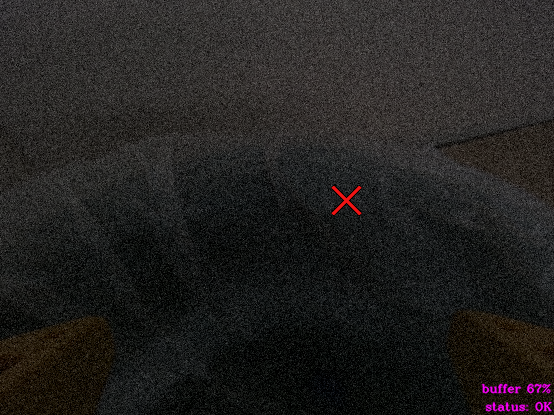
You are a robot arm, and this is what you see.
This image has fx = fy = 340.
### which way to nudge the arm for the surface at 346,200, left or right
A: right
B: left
A

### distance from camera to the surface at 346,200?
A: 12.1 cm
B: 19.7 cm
A

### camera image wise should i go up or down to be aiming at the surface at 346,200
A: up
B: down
A

